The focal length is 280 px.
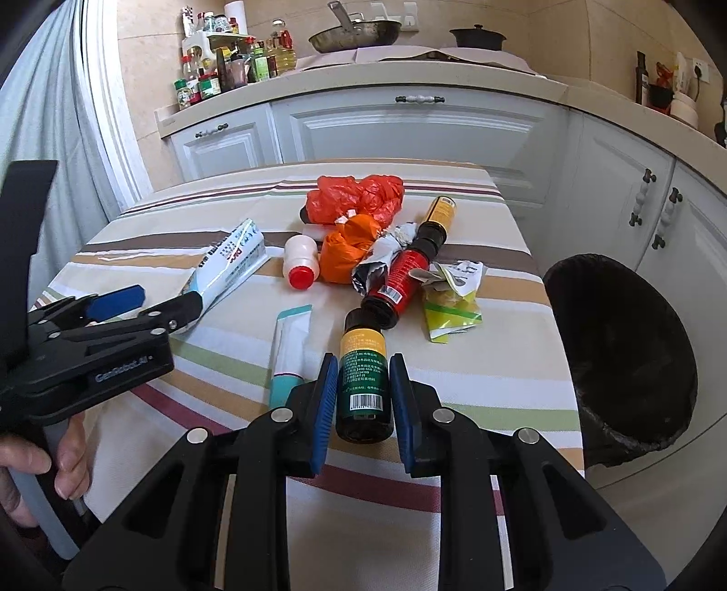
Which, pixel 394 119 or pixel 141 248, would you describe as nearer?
pixel 141 248

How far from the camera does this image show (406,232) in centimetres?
20.6

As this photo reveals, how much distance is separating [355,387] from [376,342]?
2.7cm

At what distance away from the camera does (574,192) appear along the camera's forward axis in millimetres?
557

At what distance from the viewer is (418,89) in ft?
1.78

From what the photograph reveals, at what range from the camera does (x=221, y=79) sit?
0.60 metres

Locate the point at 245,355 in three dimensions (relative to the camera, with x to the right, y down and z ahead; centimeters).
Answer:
(-7.2, 3.7, 15.6)

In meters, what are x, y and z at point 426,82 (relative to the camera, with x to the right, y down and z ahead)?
(0.147, -0.502, 0.518)

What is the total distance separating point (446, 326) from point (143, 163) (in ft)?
3.12

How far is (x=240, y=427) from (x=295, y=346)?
0.177 ft

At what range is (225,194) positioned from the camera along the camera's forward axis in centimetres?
37.5

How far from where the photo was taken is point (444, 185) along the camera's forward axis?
1.037ft

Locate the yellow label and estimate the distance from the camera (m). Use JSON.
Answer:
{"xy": [363, 342], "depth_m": 0.126}

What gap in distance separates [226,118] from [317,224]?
69.4cm

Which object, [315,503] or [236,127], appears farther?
[236,127]

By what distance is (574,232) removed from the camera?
584 millimetres

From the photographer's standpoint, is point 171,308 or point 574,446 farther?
point 171,308

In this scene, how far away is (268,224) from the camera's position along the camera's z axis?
0.28 meters

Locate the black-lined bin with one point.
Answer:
(623, 359)
